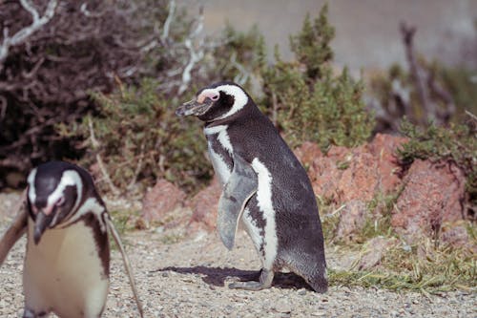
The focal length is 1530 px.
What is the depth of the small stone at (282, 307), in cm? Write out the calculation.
Opposite edges: (275, 308), (291, 308)
Actual size ≈ 7.6 cm
Apparent size = 291 − 275 = 16 px
Distance from the camera = focal length × actual size ÷ apparent size = 1530 × 7.6 ÷ 16 = 726.8 cm
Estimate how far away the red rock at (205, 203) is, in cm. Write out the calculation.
Opposite edges: (215, 176), (207, 230)
Actual size ≈ 38.1 cm
Apparent size = √((215 − 207)² + (230 − 176)²) = 55 px
Distance from the camera = focal length × actual size ÷ apparent size = 1530 × 38.1 ÷ 55 = 1059.9 cm
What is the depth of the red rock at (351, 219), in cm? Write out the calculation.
Opposite edges: (357, 199), (348, 238)
Actual size ≈ 25.4 cm
Apparent size = √((357 − 348)² + (238 − 199)²) = 40 px
Distance from the camera = focal length × actual size ÷ apparent size = 1530 × 25.4 ÷ 40 = 971.5 cm
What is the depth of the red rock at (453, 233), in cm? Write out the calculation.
Opposite edges: (439, 235), (470, 235)
Actual size ≈ 18.6 cm
Apparent size = 470 − 439 = 31 px
Distance from the camera = focal length × actual size ÷ apparent size = 1530 × 18.6 ÷ 31 = 918.0 cm
